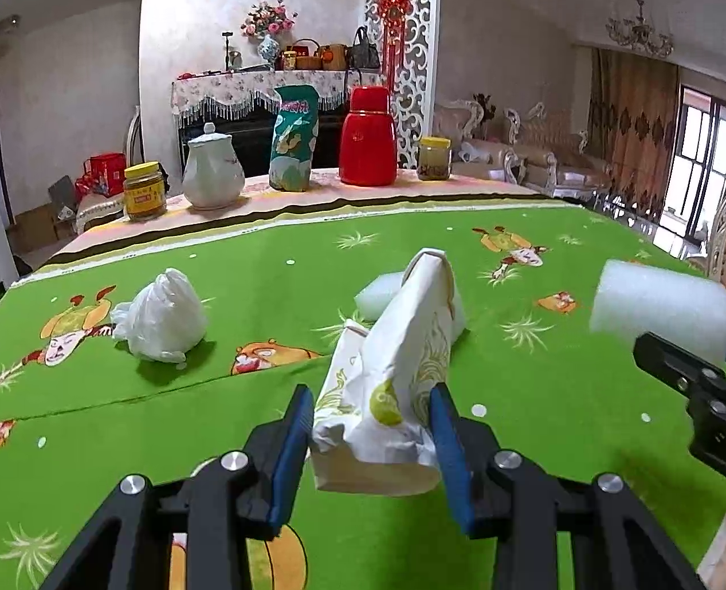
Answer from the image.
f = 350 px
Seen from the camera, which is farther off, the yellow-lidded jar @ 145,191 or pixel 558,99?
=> Pixel 558,99 is farther.
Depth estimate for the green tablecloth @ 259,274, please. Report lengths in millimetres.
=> I'd say 406 millimeters.
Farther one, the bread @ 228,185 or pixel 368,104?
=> This photo doesn't show any bread.
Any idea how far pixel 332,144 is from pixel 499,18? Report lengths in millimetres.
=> About 2860 millimeters apart.
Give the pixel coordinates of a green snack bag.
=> 294,137
